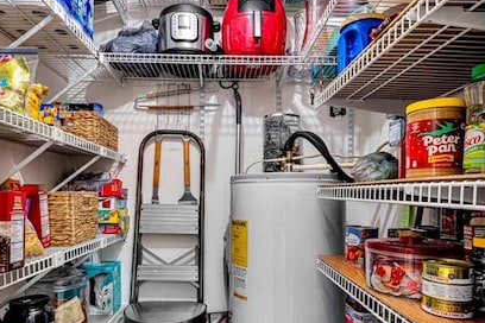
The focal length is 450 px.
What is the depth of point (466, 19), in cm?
70.0
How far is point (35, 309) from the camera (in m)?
1.12
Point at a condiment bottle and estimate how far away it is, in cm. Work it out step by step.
Position in the image: (477, 121)
Edges: (474, 172), (480, 64)
Size in the image = sqrt((480 - 474)^2 + (172 - 64)^2) = 108 px
Physical size: about 16.1 cm
Distance from the camera = focal length * physical size / size in the image = 450 * 16.1 / 108 = 67.1 cm
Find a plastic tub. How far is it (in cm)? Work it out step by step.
Position in the image: (403, 263)
Edges: (366, 274), (459, 245)
Size in the image = sqrt((459 - 366)^2 + (274 - 245)^2) = 97 px
Physical size: about 20.2 cm
Distance from the camera = focal length * physical size / size in the image = 450 * 20.2 / 97 = 93.7 cm
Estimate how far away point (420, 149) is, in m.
0.76
